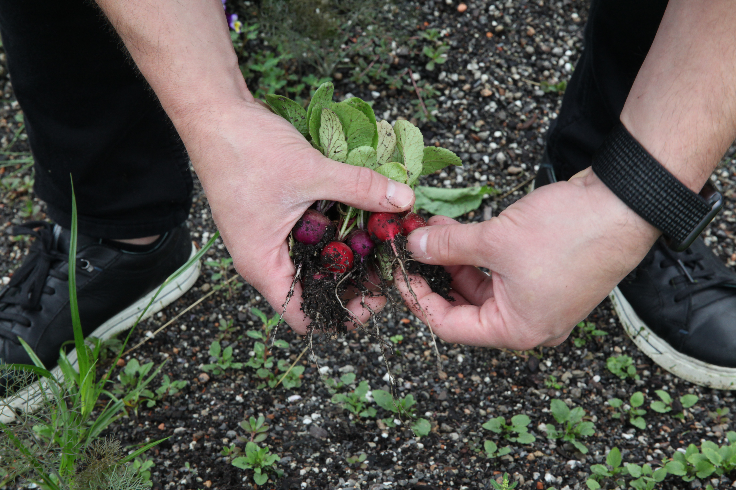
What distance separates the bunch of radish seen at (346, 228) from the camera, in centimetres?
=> That's 47.6 centimetres.
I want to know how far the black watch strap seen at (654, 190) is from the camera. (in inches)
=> 15.0 inches from the camera.
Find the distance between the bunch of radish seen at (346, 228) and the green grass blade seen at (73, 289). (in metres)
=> They're about 0.205 metres apart.
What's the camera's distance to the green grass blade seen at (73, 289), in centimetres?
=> About 47.0 centimetres.
